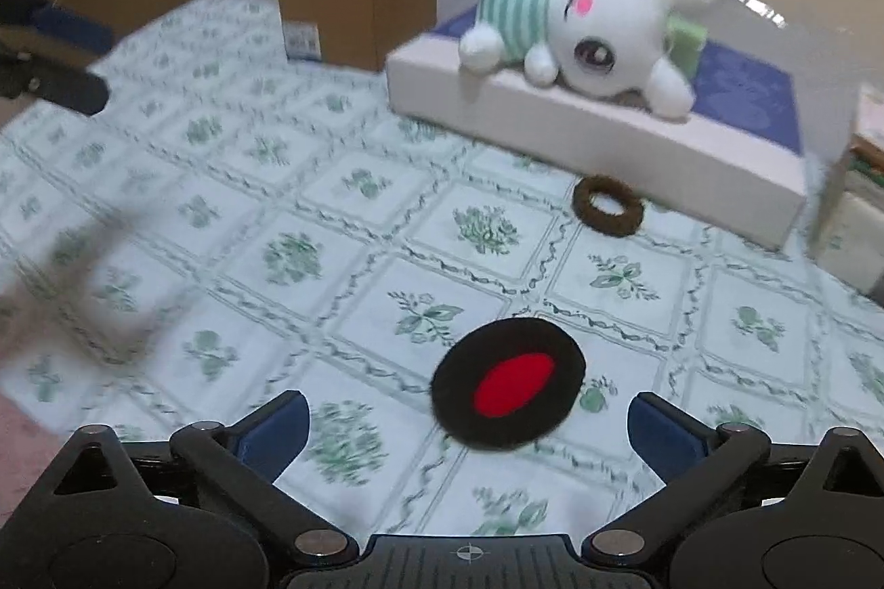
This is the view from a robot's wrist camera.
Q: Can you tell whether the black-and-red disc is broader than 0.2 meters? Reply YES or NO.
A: NO.
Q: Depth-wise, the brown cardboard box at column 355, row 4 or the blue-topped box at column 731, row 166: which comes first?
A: The blue-topped box.
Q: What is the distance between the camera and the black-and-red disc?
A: About 0.254 meters.
